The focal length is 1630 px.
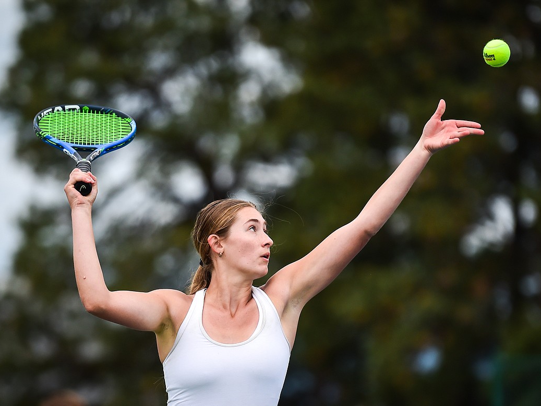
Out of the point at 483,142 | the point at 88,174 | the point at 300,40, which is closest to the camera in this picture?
the point at 88,174

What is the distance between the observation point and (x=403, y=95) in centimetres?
2867

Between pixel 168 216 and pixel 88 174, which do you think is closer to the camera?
pixel 88 174

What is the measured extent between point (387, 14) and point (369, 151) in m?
2.49

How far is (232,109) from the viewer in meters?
34.5

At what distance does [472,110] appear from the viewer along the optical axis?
2676 cm

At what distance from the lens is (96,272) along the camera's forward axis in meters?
6.12

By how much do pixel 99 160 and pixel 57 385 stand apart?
16.5ft

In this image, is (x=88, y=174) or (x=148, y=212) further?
(x=148, y=212)

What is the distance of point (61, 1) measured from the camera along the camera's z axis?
36.4 m

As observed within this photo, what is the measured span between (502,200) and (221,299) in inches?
888

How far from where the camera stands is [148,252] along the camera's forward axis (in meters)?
33.0

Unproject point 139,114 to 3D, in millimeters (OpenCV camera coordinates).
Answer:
(-3033, -2048, 37825)

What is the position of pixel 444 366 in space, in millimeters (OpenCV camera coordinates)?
(2947, 2775, 27739)

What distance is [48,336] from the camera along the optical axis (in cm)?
3553

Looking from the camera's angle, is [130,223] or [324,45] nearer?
[324,45]

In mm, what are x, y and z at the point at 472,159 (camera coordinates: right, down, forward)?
(3450, -736, 27945)

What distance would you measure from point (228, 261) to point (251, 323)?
0.38 m

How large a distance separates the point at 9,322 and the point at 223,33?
26.3ft

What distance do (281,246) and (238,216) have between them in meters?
23.1

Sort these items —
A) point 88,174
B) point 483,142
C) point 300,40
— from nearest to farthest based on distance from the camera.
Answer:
point 88,174 < point 483,142 < point 300,40

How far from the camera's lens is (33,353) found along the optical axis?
35124 millimetres

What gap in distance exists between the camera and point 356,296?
2729 centimetres
